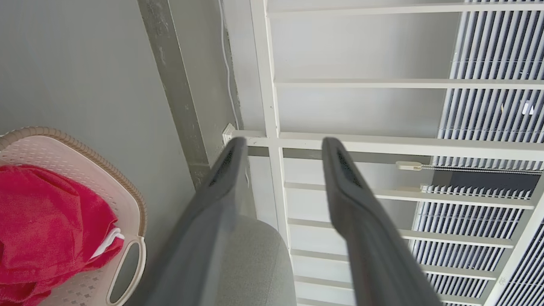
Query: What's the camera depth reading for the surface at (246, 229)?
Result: roughly 0.776 meters
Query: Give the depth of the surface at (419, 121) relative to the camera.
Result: roughly 1.082 meters
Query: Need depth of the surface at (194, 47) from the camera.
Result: roughly 0.758 meters
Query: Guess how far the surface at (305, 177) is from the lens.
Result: roughly 1.260 meters
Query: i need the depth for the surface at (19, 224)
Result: roughly 0.344 meters
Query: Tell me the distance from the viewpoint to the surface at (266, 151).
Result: roughly 1.232 meters
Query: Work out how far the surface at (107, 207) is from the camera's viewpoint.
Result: roughly 0.481 meters
